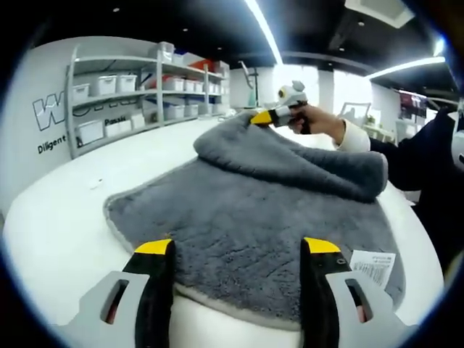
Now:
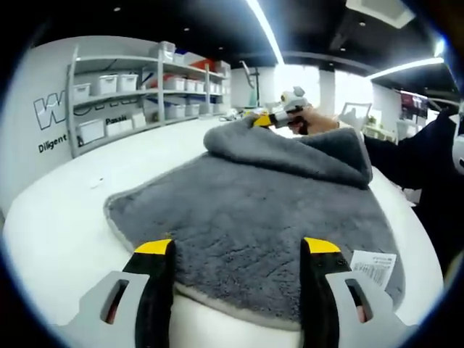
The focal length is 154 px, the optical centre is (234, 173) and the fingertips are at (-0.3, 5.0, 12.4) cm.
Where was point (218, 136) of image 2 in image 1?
[213, 138]
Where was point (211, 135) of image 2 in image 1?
[206, 137]
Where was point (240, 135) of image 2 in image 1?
[236, 136]
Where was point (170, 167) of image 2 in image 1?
[169, 168]
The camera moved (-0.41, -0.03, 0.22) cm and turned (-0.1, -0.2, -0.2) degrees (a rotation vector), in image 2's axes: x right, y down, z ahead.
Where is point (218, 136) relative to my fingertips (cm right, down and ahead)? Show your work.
Same point in image 1: (213, 138)
Lens distortion: small
With the camera's turn undone = (213, 138) rotated by (0.1, 0.2, 0.2) degrees = (214, 138)
Shift in x = 214 - 218 = -4 px, too small to triangulate
Depth by eye ≈ 33.7 cm
Right of the camera = (x - centre x) × depth / focal length = (218 - 234) × 33.7 / 154 = -3.5 cm
Down from the camera = (y - centre y) × depth / focal length = (136 - 173) × 33.7 / 154 = -8.1 cm
From the fingertips = (right, down, depth) - fingertips = (-3.5, -8.1, 33.7) - (-0.3, 5.0, 12.4) = (-3.2, -13.1, 21.3) cm
Is that point where the fingertips would close? no
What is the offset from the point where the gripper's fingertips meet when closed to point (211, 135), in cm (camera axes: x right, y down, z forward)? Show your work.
Same point in image 1: (206, 137)
Lens distortion: small
With the camera's turn undone = (206, 137) rotated by (0.1, 0.2, 0.2) degrees = (207, 137)
Shift in x = 207 - 211 = -4 px, too small to triangulate
Depth by eye ≈ 34.2 cm
Right of the camera ≈ -5.4 cm
Down from the camera ≈ -8.7 cm
From the fingertips = (right, down, depth) - fingertips = (-5.4, -8.7, 34.2) - (-0.3, 5.0, 12.4) = (-5.1, -13.7, 21.8) cm
Is that point where the fingertips would close? no
